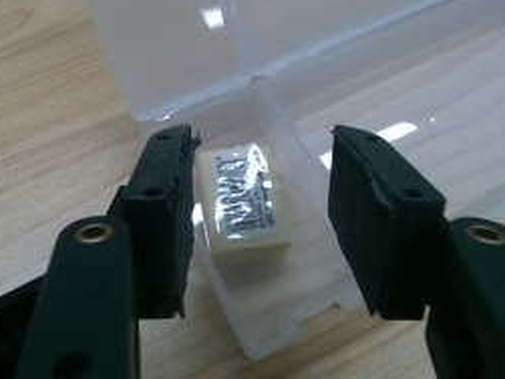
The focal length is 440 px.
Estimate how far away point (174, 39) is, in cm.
13.4
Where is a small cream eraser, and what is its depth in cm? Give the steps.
Position in the image: (246, 224)
Opposite edges: (234, 148), (252, 260)
Span in the image = sqrt((252 - 234)^2 + (260 - 148)^2) = 113 px
Real span ≈ 3.3 cm
Depth = focal length * real span / span in the image = 440 * 3.3 / 113 = 12.8 cm
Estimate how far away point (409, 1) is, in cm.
16.4
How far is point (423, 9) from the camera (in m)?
0.167
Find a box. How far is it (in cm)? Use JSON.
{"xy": [427, 21], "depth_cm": 17.2}
